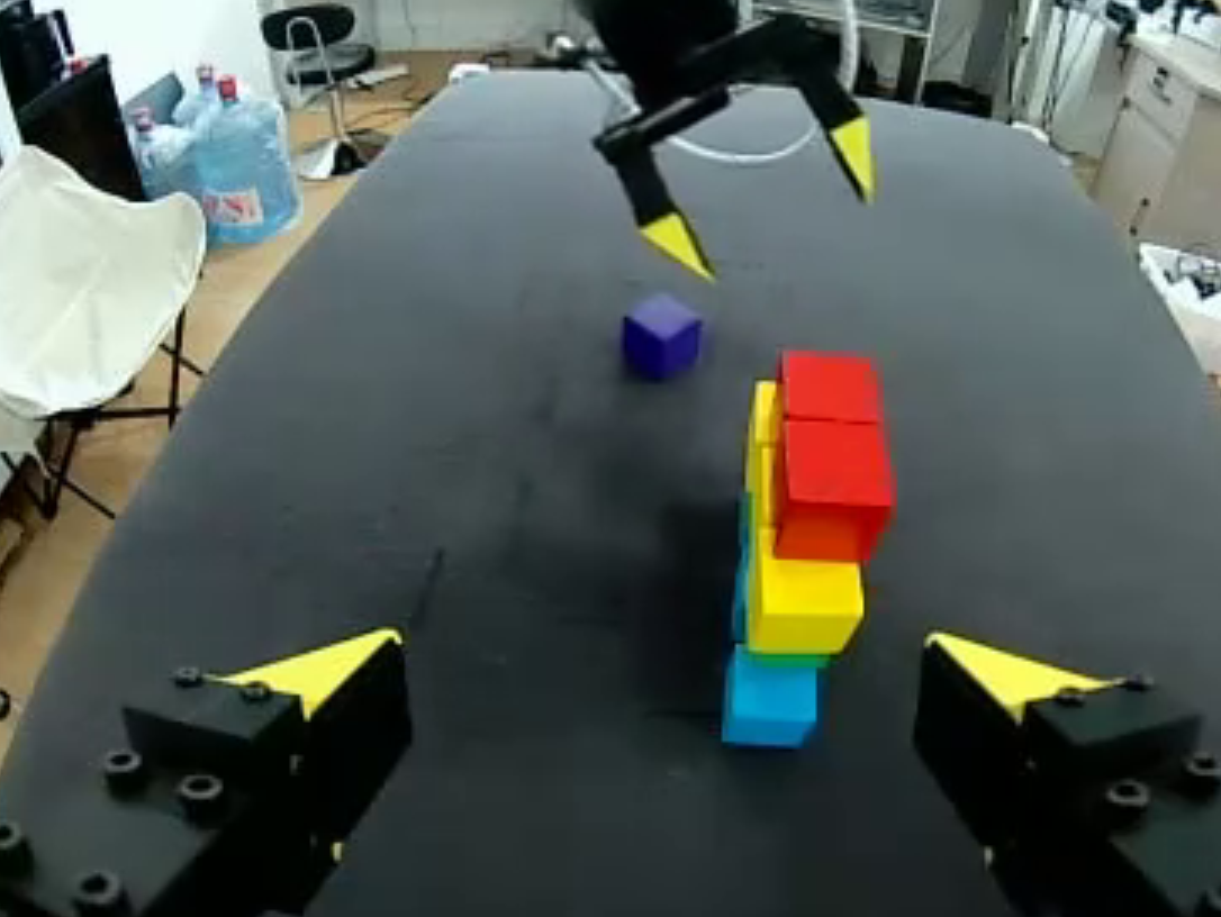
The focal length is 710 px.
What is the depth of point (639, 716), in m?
0.255
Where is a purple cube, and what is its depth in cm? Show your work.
Location: (662, 332)
Endpoints: (662, 294), (662, 382)
Apparent span = 382 - 294 = 88 px
Actual span: about 4.9 cm
Distance = focal length * actual span / apparent span = 710 * 4.9 / 88 = 39.5 cm
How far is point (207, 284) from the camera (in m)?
1.704
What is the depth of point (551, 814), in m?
0.224
